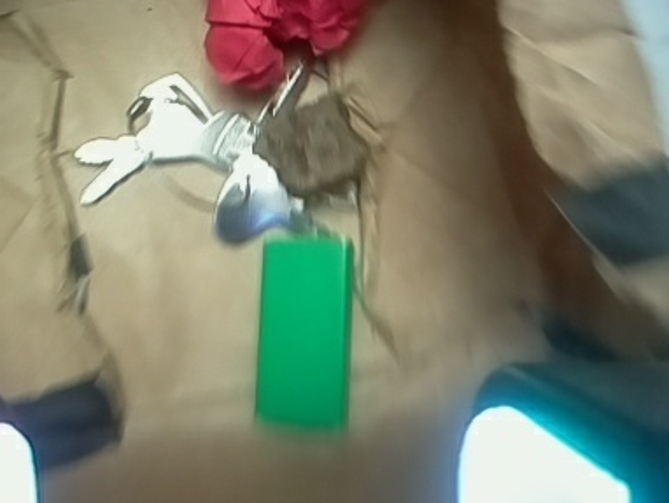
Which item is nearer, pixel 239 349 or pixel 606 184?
pixel 606 184

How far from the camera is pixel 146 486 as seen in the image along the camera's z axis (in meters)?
0.19

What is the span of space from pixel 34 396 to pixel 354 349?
11.4 cm

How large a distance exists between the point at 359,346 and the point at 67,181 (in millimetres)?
120

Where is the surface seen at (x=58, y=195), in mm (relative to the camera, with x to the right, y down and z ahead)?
(-98, -20, 195)

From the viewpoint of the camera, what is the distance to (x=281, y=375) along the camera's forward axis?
19.1 centimetres

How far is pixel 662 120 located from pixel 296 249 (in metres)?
0.11

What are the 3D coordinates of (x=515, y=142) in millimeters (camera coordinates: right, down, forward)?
(62, -37, 207)

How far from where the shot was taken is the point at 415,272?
214 mm

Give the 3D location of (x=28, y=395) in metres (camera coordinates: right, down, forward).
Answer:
(-0.106, 0.052, 0.190)

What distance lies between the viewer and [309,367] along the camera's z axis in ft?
0.63

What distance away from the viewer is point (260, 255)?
206 mm

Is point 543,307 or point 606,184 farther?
point 543,307

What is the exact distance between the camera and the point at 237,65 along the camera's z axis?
0.18 meters

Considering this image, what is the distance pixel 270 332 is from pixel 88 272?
0.226ft

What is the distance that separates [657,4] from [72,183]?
224 mm

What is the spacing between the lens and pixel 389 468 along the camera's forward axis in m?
0.20

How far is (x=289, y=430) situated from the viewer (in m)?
0.20

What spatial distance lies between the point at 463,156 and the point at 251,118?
0.08m

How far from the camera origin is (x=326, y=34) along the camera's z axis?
192 millimetres

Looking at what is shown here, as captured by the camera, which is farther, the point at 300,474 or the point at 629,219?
the point at 300,474
